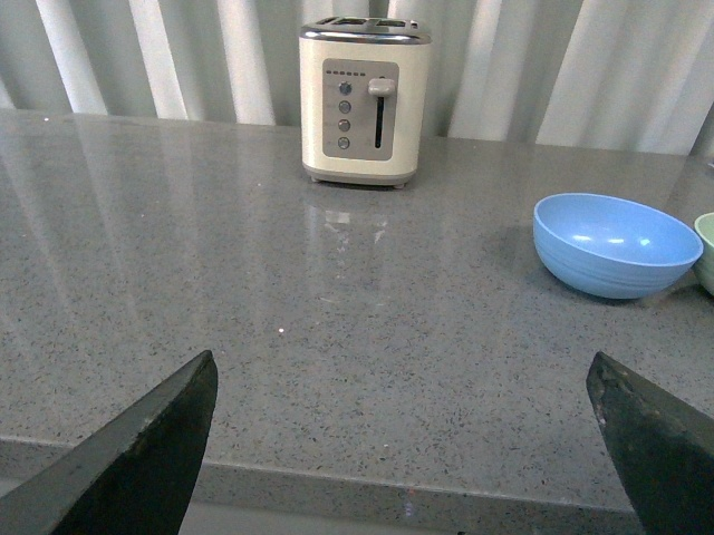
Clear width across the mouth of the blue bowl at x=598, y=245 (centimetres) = 12.7
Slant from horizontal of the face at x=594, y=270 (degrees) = 76
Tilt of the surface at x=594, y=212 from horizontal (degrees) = 72
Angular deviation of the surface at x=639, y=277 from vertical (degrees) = 14
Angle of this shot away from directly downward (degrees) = 58
